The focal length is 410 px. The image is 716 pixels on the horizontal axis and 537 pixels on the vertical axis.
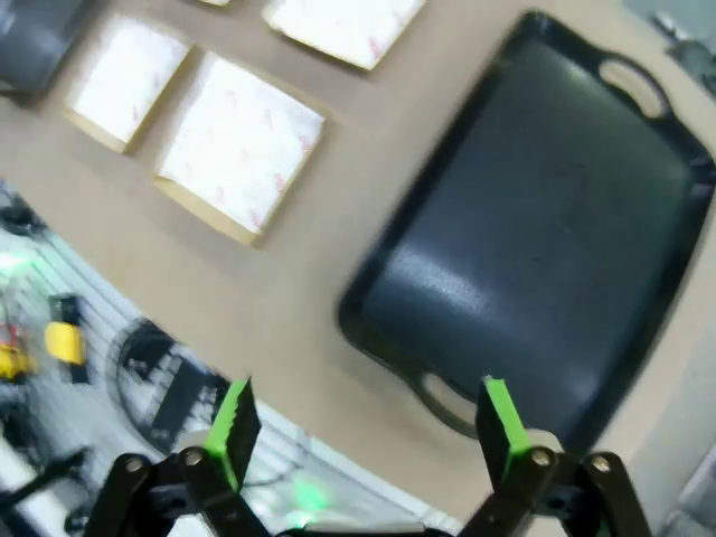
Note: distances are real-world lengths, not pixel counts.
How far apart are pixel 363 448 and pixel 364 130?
309 millimetres

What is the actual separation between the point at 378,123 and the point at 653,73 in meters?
0.345

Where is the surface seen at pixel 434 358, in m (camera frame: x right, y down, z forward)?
(0.070, 0.074, 0.367)

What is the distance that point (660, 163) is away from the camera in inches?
13.60

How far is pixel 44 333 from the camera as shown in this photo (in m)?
0.550

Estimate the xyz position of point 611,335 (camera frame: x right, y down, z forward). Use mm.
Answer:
(253, 57, 353)

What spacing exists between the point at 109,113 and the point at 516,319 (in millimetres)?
499

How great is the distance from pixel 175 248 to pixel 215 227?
60 mm

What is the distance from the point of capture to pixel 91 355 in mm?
557

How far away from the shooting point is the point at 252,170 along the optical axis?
379 mm

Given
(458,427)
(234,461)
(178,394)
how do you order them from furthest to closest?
(178,394) > (458,427) > (234,461)

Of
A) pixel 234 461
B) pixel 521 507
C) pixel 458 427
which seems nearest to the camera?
pixel 521 507

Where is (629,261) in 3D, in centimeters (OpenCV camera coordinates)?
(27.4, -1.7, 35.0)

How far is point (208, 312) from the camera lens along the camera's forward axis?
38.9cm

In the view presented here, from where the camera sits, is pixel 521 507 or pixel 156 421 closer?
pixel 521 507

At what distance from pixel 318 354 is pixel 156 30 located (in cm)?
42.0

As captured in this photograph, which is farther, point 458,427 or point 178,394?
point 178,394

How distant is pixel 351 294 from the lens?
0.358 meters

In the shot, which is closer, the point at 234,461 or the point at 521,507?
the point at 521,507

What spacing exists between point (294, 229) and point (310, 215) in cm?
2.0

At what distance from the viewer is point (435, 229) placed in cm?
36.3

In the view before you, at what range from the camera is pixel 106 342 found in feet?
1.820

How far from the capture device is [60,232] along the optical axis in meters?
0.401
